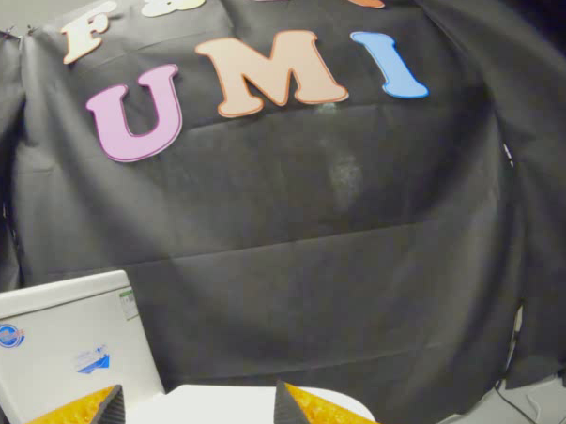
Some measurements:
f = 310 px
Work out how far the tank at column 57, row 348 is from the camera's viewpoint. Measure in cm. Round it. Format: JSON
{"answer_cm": 34}
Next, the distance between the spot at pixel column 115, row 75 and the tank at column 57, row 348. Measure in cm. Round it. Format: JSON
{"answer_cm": 88}
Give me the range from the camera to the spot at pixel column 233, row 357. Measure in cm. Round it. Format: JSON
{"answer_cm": 69}
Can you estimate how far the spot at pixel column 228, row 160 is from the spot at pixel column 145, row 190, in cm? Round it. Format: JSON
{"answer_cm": 23}
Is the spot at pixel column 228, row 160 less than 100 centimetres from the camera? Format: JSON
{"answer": true}
